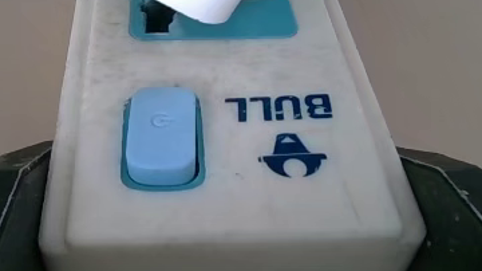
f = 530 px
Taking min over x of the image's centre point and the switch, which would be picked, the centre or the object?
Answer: the object
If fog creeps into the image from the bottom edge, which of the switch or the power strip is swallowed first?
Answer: the power strip
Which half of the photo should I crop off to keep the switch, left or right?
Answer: right
